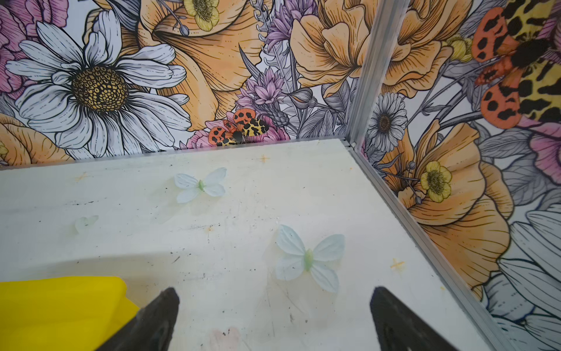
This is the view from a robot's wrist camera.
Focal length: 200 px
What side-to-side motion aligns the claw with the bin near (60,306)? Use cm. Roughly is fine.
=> Left 21 cm
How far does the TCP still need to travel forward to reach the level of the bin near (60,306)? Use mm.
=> 60 mm
